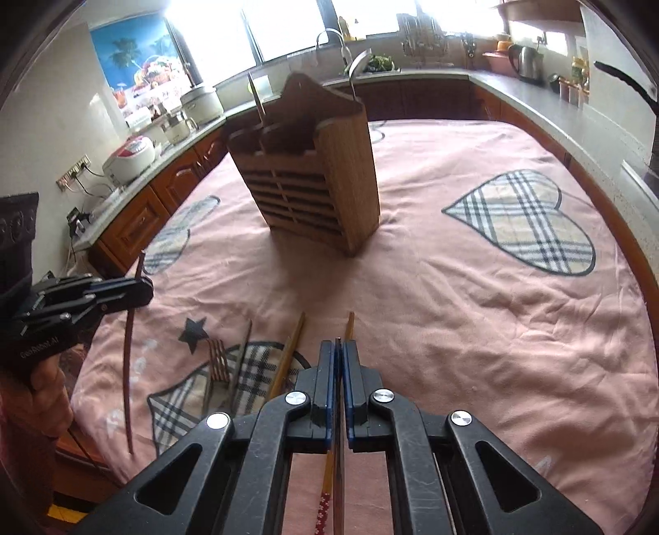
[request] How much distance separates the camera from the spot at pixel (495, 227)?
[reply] Around 23.7 cm.
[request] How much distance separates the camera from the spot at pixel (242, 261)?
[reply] Around 30.4 cm.
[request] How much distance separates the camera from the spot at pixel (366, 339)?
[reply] Around 19.9 cm.
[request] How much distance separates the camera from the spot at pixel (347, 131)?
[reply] Around 18.5 cm.
